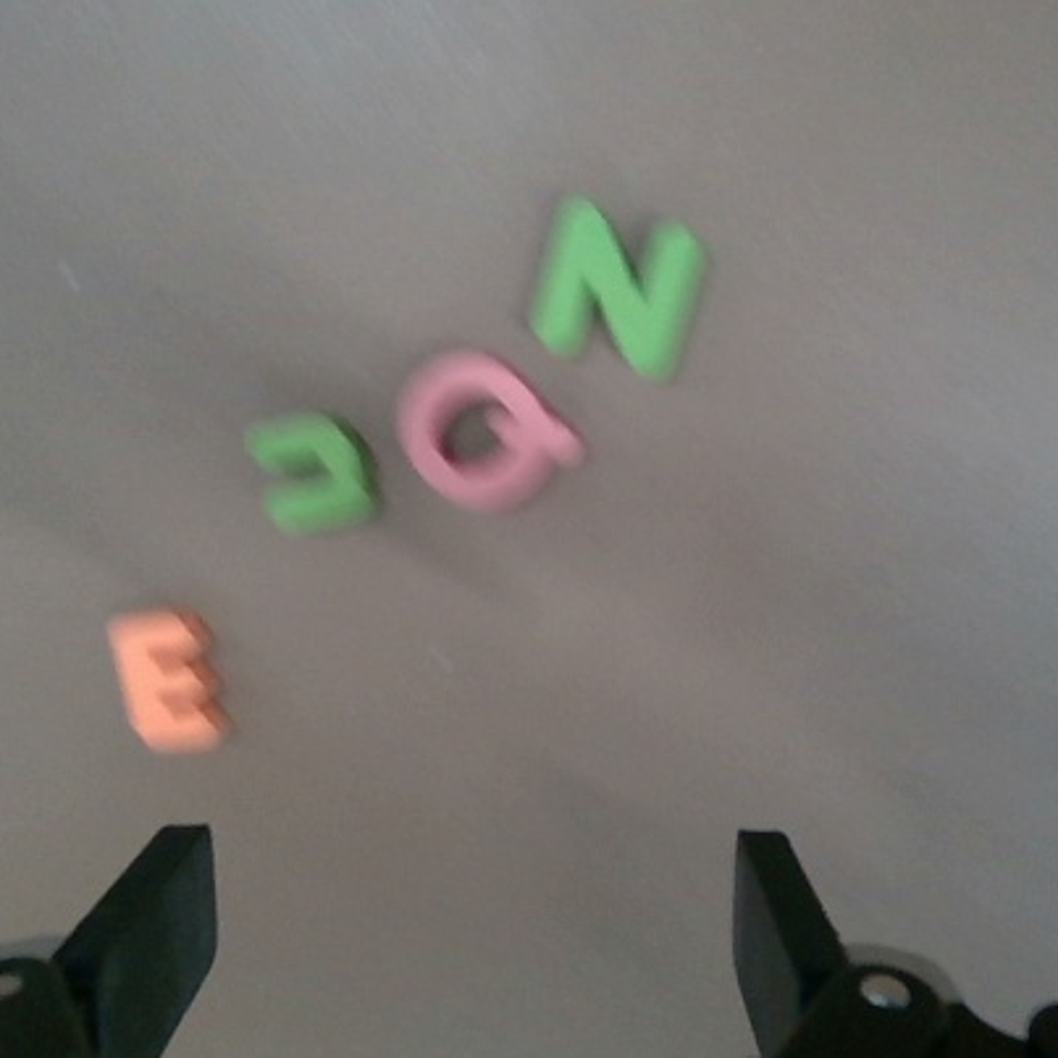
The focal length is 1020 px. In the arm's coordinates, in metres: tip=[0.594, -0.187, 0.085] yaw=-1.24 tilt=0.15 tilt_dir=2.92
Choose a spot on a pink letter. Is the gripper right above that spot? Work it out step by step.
Pink letter: at (460, 381)
Going straight down, the gripper lands at: (521, 688)
Error right in the picture ≈ -0.011 m
Error up in the picture ≈ 0.077 m
Picture right, in the arm's axes = (cos(yaw), sin(yaw)) = (cos(-1.24), sin(-1.24)) = (0.325, -0.946)
Picture up, in the arm's axes = (-sin(yaw), cos(yaw)) = (0.946, 0.325)
Move = error right · picture right + error up · picture up = -0.011 · (0.325, -0.946) + 0.077 · (0.946, 0.325) = (0.069, 0.035) m
Target = tip + move = (0.594, -0.187) + (0.069, 0.035) = (0.663, -0.152) m
Length of the move = √(0.069² + 0.035²) = 0.077 m
Lined up (within 0.02 m)? 0.077 ≥ 0.02, so no
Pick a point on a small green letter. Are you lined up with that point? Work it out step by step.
Small green letter: at (589, 276)
Going straight down, the gripper lands at: (521, 688)
Error right in the picture ≈ 0.018 m
Error up in the picture ≈ 0.099 m
Picture right, in the arm's axes = (cos(yaw), sin(yaw)) = (cos(-1.24), sin(-1.24)) = (0.325, -0.946)
Picture up, in the arm's axes = (-sin(yaw), cos(yaw)) = (0.946, 0.325)
Move = error right · picture right + error up · picture up = 0.018 · (0.325, -0.946) + 0.099 · (0.946, 0.325) = (0.100, 0.015) m
Target = tip + move = (0.594, -0.187) + (0.100, 0.015) = (0.694, -0.172) m
Length of the move = √(0.100² + 0.015²) = 0.101 m
Lined up (within 0.02 m)? 0.101 ≥ 0.02, so no
